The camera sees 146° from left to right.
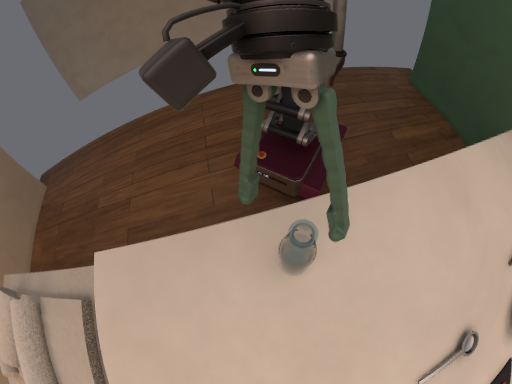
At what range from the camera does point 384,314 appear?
24.5 cm

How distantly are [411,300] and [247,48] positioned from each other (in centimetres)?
41.7

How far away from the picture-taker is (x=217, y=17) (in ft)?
8.60

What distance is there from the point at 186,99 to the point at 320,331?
0.34m

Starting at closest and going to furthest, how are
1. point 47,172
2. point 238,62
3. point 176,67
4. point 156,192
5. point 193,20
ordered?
point 176,67 → point 238,62 → point 156,192 → point 47,172 → point 193,20

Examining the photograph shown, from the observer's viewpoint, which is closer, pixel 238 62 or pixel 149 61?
pixel 149 61

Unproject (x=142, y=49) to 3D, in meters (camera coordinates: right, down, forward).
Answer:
(-2.148, -2.697, 2.705)

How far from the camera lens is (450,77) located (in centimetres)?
112.0

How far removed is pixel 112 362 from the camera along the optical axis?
23.3 centimetres

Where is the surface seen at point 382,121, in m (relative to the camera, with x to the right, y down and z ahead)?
(1.116, -0.622, 1.457)

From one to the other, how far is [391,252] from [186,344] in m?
0.40

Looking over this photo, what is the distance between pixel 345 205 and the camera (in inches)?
6.42

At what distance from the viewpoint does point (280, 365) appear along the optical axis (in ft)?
0.76

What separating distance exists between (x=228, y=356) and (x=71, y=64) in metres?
5.02

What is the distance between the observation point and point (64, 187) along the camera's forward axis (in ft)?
5.31

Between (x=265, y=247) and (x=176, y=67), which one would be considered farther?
(x=265, y=247)

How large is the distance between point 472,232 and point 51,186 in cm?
355.4

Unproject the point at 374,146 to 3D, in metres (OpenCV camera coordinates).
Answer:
(0.910, -0.349, 1.333)

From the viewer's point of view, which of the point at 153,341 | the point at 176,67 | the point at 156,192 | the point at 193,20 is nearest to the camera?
the point at 176,67

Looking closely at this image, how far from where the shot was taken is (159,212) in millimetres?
1282

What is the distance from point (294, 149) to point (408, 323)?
3.124 ft

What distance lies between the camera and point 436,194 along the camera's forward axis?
1.077ft

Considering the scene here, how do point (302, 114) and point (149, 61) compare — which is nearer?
point (149, 61)
